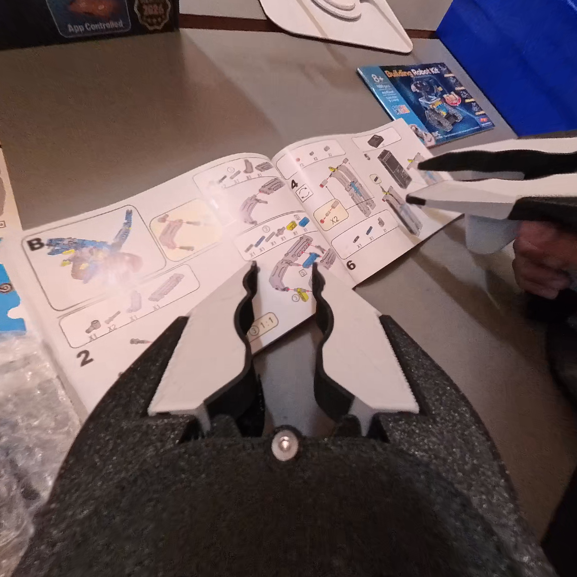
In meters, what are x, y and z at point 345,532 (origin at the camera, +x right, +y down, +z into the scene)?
(0.010, 0.041, 0.040)

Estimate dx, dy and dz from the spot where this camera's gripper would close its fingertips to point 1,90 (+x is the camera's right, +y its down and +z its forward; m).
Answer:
(-0.189, -0.116, 0.007)

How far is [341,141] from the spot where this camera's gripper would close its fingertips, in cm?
14.6

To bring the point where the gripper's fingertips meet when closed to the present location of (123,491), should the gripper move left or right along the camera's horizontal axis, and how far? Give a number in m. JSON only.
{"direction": "left", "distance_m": 0.031}

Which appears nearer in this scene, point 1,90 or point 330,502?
point 330,502

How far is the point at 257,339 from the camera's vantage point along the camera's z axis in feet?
0.502

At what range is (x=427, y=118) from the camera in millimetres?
299

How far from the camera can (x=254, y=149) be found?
20.6 cm

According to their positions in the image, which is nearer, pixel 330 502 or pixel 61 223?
pixel 330 502

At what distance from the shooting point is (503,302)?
0.770ft

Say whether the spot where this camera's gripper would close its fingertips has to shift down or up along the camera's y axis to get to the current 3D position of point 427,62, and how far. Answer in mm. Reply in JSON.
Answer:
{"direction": "up", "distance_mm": 317}

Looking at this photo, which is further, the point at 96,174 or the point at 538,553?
the point at 96,174

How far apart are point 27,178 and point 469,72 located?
56.6cm

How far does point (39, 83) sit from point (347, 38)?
0.330m

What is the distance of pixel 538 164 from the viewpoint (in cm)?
17.4

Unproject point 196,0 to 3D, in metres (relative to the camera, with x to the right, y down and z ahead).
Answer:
(-0.094, -0.293, 0.246)

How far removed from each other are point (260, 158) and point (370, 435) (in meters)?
0.186

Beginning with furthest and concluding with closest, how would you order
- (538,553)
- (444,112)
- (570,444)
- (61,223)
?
(444,112) > (570,444) > (61,223) > (538,553)

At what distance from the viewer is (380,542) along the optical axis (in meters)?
0.040

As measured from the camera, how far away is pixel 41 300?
0.426 feet

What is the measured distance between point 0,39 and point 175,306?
21.9cm

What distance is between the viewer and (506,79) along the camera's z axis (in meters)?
0.345

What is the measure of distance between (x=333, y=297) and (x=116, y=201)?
154 millimetres

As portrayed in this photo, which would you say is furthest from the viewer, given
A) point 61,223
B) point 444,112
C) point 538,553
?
point 444,112

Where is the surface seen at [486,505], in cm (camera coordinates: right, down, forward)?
(3.8, 4.2, 4.7)

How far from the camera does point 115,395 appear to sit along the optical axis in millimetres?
65

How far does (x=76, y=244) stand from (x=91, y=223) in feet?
0.051
